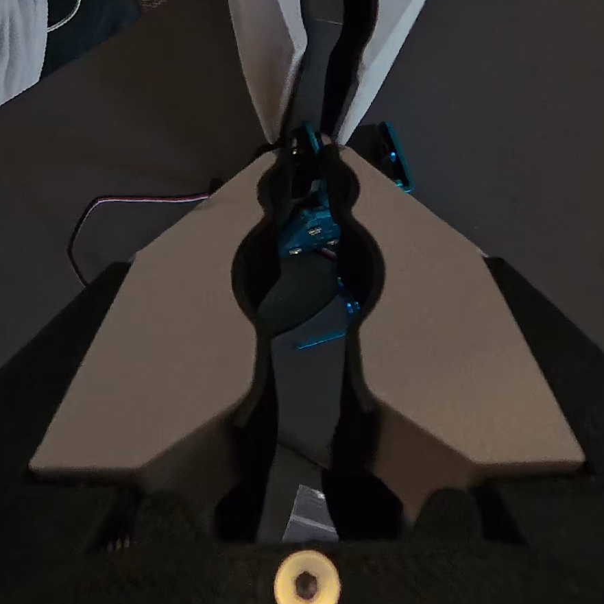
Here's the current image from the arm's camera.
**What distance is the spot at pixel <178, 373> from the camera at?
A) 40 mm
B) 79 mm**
B) 79 mm

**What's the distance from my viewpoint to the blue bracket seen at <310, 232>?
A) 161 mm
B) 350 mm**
A) 161 mm

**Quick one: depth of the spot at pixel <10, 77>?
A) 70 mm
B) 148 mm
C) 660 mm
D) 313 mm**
D) 313 mm

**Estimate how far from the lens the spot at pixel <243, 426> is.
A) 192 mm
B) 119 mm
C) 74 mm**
C) 74 mm

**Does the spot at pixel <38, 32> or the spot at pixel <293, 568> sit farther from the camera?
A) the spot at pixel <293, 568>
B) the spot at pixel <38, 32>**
B) the spot at pixel <38, 32>

